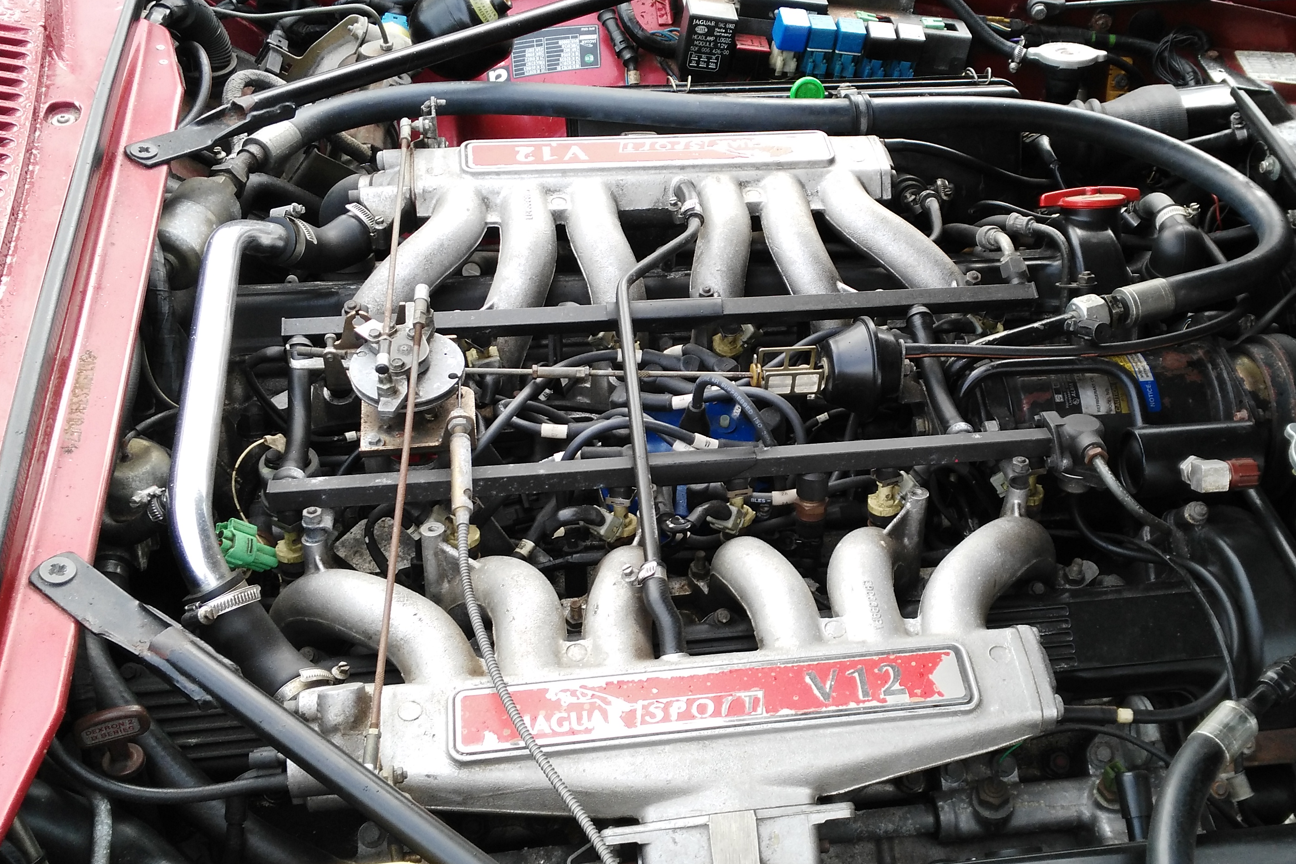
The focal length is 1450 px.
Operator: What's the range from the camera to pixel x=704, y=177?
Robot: 126.8 cm
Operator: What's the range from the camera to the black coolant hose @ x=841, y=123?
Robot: 135.4 cm
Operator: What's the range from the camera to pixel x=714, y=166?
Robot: 127.1 cm
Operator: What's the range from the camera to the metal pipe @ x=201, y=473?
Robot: 94.3 cm
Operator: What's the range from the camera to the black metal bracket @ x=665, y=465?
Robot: 101.2 cm
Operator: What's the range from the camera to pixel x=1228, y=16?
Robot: 162.9 cm
